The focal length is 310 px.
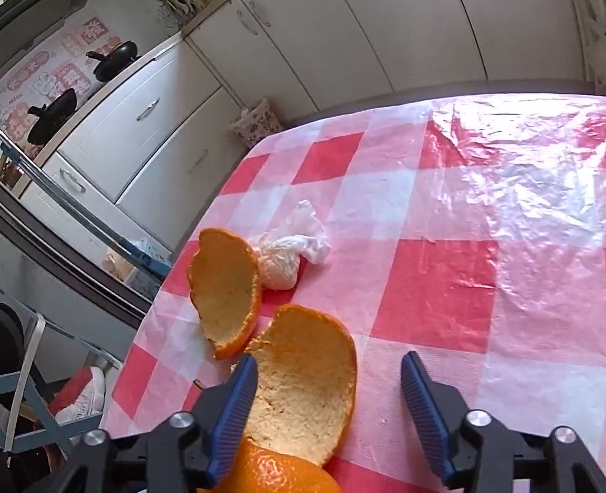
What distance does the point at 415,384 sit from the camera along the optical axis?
0.092 m

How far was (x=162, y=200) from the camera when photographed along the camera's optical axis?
1196mm

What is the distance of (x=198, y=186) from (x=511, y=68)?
4.369 ft

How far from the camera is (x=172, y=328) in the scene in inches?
9.16

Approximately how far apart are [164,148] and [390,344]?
1.314m

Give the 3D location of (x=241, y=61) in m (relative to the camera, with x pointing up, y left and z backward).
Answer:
(0.854, 0.292, -1.219)

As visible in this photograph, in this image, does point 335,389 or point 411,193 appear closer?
point 335,389

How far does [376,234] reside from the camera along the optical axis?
176mm

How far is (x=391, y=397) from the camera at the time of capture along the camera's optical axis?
11.4 cm

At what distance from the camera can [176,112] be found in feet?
3.968

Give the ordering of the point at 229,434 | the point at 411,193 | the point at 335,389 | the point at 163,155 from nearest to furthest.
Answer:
the point at 229,434, the point at 335,389, the point at 411,193, the point at 163,155

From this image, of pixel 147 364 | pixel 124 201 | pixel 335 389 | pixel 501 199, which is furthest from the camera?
pixel 124 201

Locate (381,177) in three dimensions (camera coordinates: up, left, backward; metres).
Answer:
(0.048, -0.053, -0.204)

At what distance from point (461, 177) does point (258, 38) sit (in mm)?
1283

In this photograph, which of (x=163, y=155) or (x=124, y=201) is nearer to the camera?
(x=124, y=201)

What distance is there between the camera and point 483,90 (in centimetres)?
88.0

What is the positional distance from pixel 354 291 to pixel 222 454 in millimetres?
108

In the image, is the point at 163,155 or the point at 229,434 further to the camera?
the point at 163,155

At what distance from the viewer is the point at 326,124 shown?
30.1cm

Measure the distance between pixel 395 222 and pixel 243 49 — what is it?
135.3cm

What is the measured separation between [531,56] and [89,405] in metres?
1.435

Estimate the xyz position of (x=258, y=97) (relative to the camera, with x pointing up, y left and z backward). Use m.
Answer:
(0.728, 0.228, -1.381)

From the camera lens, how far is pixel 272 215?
24.6 centimetres
